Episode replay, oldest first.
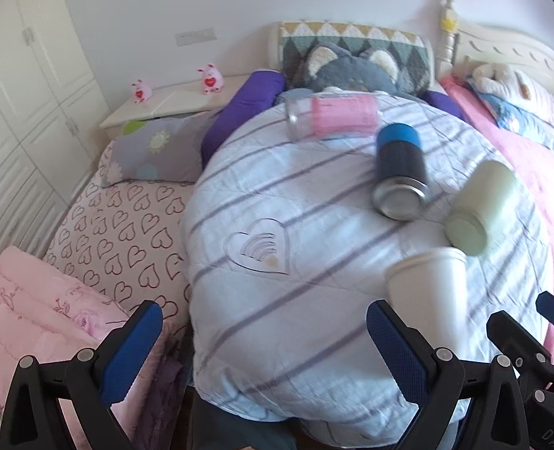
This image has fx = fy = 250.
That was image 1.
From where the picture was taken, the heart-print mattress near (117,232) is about 33 inches away.
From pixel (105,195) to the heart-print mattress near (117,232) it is 12 inches.
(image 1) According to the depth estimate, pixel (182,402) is 27 inches from the camera.
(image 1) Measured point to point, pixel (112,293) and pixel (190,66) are 51 inches apart.
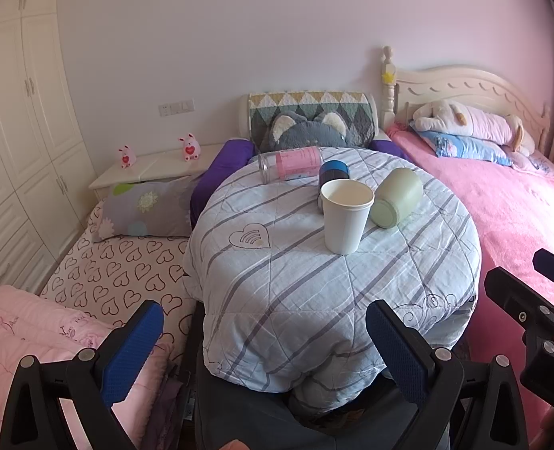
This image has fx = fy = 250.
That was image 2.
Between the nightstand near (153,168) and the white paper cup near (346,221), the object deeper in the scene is the nightstand.
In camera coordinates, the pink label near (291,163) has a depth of 20 inches.
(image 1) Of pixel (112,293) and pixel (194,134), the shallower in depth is pixel (112,293).
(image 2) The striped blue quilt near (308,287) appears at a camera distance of 12 inches.
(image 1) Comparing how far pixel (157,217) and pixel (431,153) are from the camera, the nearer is pixel (431,153).
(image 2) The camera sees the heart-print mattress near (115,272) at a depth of 36 inches.
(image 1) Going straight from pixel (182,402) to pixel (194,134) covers 41 inches.
